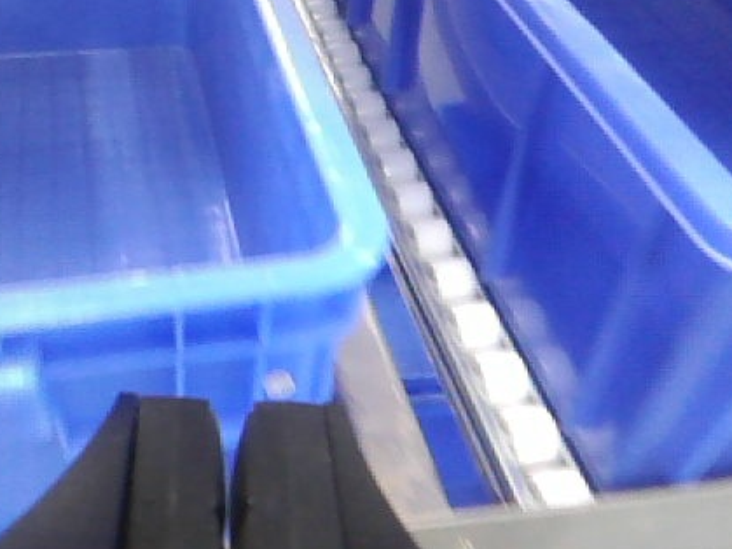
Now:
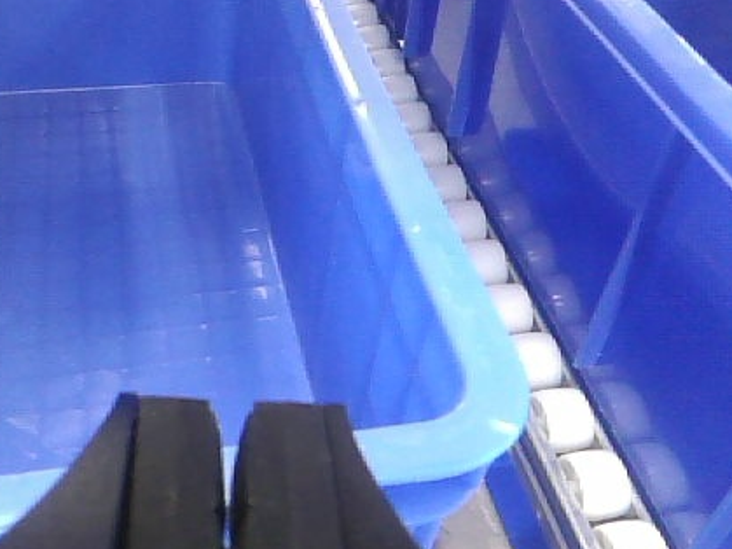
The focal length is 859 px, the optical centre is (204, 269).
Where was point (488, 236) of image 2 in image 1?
[417, 178]
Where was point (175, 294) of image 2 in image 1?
[137, 227]
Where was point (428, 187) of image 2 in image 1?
[330, 99]
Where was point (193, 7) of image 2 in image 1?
out of view
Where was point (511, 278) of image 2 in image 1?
[435, 212]
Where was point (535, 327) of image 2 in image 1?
[454, 253]
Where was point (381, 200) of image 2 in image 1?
[292, 110]
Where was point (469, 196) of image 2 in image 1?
[401, 144]
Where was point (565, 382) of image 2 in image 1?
[477, 296]
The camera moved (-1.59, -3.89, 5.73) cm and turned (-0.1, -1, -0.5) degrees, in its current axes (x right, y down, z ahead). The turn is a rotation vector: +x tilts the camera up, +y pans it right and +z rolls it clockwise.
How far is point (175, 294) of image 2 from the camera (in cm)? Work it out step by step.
Match in image 1: (137, 227)
Lens distortion: small
Without the rotation = (137, 227) rotated by (0.1, 1, 0.5) degrees = (152, 225)
Shift in y = 225 − 294 = -69 px
Pixels from centre = 225 − 269 = -44 px
Depth = (focal length × move down − pixels from centre × move ahead) / shift = (859 × (-3.89) − (-44) × 5.73) / (-69) = (-3341.51 − (-252.12)) / (-69) = -3089.39 / (-69) = 44.8 cm
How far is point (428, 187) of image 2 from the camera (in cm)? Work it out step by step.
Match in image 1: (330, 99)
Lens distortion: small
Without the rotation = (330, 99) rotated by (0.1, 1, 0.5) degrees = (347, 98)
Shift in y = 98 − 187 = -89 px
Pixels from centre = 98 − 269 = -171 px
Depth = (focal length × move down − pixels from centre × move ahead) / shift = (859 × (-3.89) − (-171) × 5.73) / (-89) = (-3341.51 − (-979.83)) / (-89) = -2361.68 / (-89) = 26.5 cm
